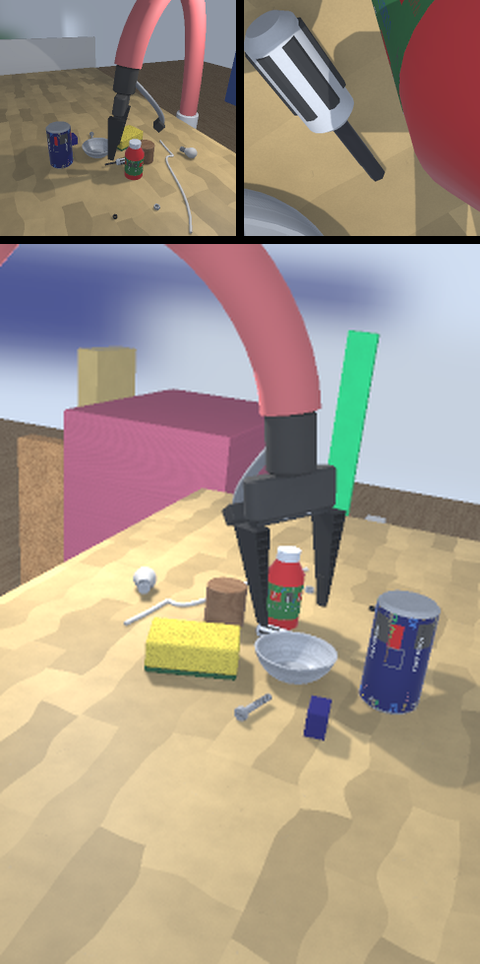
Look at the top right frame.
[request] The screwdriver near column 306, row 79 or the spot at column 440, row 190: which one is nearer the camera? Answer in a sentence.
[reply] The screwdriver near column 306, row 79 is closest.
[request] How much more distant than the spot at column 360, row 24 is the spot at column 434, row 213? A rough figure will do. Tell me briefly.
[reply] Looks like 66 millimetres.
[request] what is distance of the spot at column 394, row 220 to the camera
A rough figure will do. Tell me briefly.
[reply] Estimated at 212 millimetres.
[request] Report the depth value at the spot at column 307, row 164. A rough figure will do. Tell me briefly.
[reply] Around 183 millimetres.
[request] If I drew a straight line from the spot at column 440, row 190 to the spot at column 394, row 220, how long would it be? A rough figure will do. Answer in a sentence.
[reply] It's about 26 millimetres.
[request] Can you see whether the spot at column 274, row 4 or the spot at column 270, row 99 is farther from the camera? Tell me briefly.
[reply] The spot at column 270, row 99.
